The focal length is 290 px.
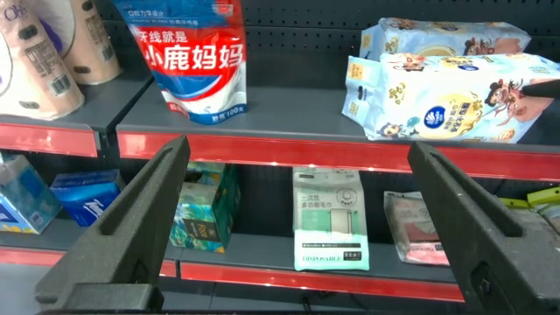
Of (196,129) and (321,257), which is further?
(321,257)

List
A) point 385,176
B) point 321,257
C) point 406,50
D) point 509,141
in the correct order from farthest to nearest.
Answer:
point 385,176, point 321,257, point 406,50, point 509,141

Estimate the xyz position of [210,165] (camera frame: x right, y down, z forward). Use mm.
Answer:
(-147, 4, 618)

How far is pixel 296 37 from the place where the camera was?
0.570 metres

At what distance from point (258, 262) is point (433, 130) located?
453mm

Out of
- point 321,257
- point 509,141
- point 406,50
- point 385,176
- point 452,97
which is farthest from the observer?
point 385,176

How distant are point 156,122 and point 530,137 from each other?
514 millimetres

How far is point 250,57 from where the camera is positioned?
1.898 ft

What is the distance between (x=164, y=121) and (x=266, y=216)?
1.341 feet

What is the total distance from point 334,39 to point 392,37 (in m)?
0.172

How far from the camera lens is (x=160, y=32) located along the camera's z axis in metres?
0.345

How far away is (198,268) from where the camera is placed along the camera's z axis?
642mm

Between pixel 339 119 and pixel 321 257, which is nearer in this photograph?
pixel 339 119

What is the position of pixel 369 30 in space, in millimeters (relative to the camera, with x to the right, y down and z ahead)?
(136, -202, 435)

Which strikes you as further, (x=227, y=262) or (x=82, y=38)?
(x=227, y=262)

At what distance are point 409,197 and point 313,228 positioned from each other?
0.293 metres

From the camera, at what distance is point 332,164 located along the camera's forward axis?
39.5cm

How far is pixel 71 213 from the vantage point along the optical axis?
26.21 inches

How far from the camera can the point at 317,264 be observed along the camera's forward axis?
62.6 centimetres

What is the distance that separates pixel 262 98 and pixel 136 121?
0.187 meters

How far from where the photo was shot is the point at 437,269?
0.657 m

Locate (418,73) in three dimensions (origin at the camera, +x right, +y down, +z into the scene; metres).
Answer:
(0.156, -0.101, 0.325)

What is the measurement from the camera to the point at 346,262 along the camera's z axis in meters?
0.632
